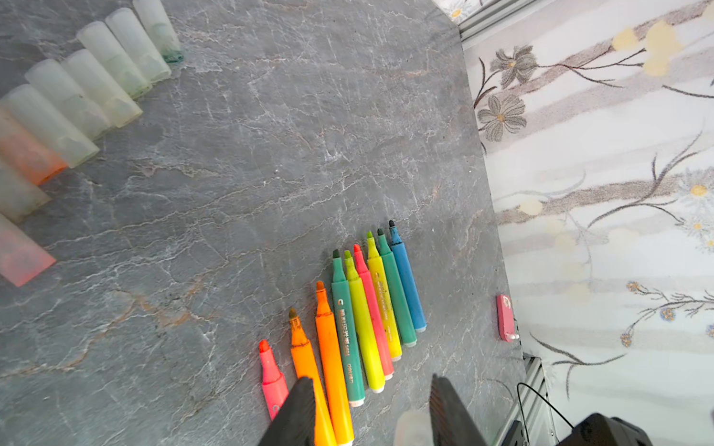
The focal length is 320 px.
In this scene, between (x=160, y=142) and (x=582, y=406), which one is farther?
(x=582, y=406)

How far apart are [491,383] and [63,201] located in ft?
1.807

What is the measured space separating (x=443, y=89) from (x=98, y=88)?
1.640 feet

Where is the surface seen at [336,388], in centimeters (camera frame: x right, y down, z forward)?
(-1.5, 12.2, 26.1)

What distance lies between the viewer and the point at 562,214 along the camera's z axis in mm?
651

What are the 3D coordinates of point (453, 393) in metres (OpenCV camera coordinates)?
(0.025, 0.041, 0.084)

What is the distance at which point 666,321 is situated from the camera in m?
0.561

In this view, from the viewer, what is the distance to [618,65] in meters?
0.566

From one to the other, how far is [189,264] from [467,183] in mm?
479

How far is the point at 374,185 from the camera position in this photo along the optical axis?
0.358m

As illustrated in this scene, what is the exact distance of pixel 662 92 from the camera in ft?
1.742

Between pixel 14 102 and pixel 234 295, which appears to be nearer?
pixel 14 102

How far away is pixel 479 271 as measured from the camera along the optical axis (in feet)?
1.762

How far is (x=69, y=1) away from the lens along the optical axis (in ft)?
0.584

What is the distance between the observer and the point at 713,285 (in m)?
0.516

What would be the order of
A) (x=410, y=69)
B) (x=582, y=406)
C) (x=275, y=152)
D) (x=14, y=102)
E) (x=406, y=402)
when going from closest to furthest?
(x=14, y=102) → (x=275, y=152) → (x=406, y=402) → (x=410, y=69) → (x=582, y=406)

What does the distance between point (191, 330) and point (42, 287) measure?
7.1 cm

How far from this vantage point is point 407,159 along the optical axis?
1.378 feet

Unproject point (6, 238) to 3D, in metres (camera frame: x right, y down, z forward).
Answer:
(-0.150, 0.006, 0.147)

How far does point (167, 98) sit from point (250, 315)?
0.472ft

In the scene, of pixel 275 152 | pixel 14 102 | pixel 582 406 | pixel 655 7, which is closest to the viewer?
pixel 14 102

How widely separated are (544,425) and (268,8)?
0.796m

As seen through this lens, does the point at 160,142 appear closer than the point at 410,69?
Yes
